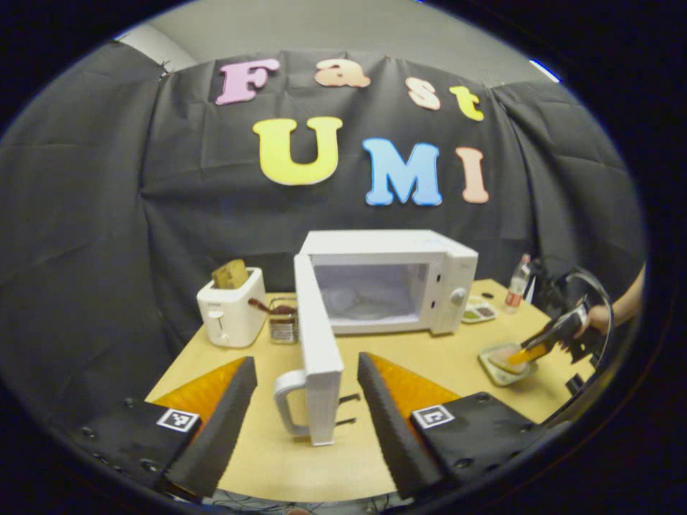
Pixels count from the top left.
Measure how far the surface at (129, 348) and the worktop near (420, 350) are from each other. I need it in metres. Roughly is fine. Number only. 0.94
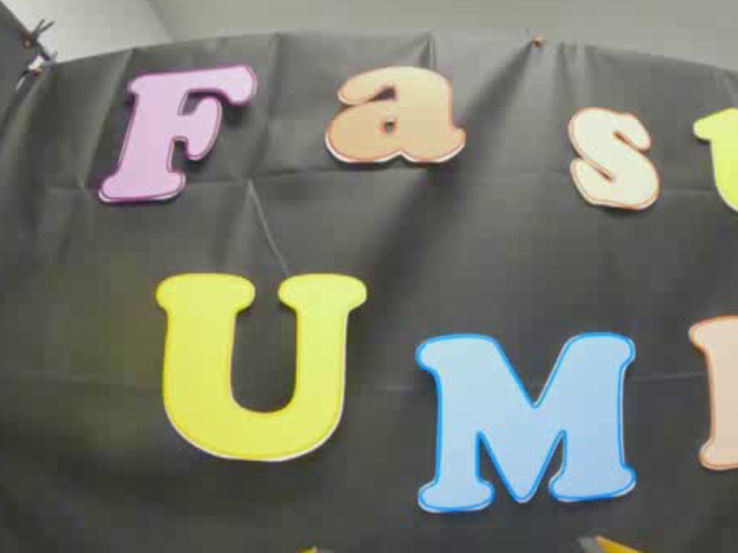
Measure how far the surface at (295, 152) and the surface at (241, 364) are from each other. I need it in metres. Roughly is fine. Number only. 0.43
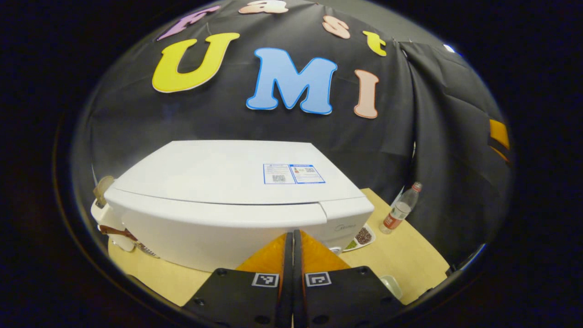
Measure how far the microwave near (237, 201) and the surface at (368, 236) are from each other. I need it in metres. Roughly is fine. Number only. 0.44
